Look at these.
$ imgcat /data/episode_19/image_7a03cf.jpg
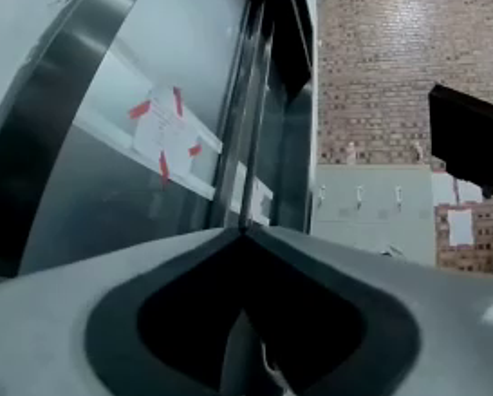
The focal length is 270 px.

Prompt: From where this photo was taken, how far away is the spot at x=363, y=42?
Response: Roughly 2.75 m from the viewpoint.

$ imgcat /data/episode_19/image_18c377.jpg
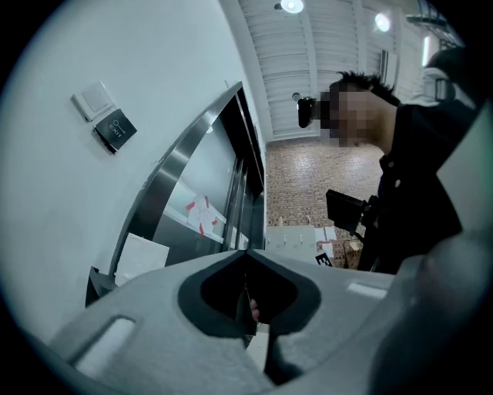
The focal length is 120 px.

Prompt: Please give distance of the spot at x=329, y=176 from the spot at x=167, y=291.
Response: Straight line: 3.81 m.

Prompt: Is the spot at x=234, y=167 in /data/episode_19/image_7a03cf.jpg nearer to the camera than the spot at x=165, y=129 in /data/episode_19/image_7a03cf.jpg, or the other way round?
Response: The spot at x=165, y=129 in /data/episode_19/image_7a03cf.jpg is the nearer one.

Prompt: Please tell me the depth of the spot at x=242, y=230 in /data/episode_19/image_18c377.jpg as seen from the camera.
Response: About 1.63 m from the camera.

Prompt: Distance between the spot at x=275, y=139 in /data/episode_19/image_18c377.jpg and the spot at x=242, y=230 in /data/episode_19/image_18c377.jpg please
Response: 4.50 m or so.

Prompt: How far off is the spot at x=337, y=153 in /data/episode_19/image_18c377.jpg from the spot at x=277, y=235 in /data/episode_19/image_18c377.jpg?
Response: About 3.77 m, straight-line.

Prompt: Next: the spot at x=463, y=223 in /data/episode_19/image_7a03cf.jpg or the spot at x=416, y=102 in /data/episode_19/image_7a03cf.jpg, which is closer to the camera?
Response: The spot at x=463, y=223 in /data/episode_19/image_7a03cf.jpg is closest.

